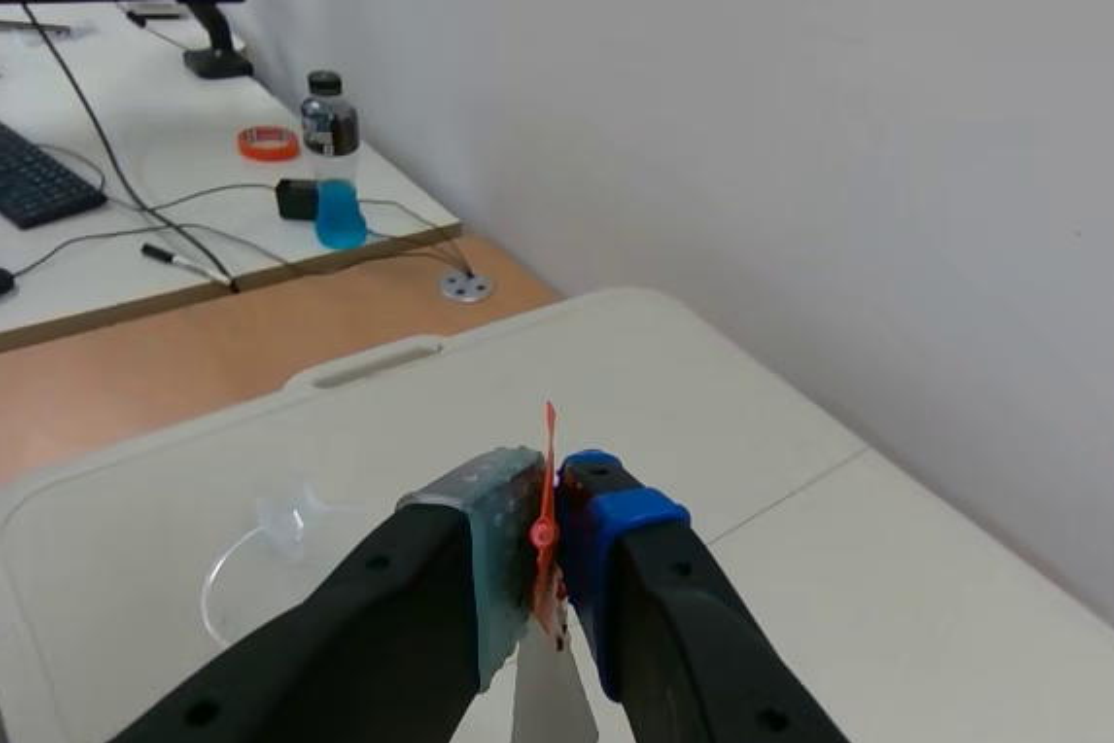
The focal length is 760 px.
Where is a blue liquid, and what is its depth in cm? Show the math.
Location: (339, 222)
Opposite edges: (341, 181), (341, 247)
Size in the image = 247 - 181 = 66 px
Real size: about 8.7 cm
Distance from the camera = focal length * real size / size in the image = 760 * 8.7 / 66 = 100.2 cm
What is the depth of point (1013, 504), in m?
0.67
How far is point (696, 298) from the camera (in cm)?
85.7
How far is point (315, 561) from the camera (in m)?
0.38
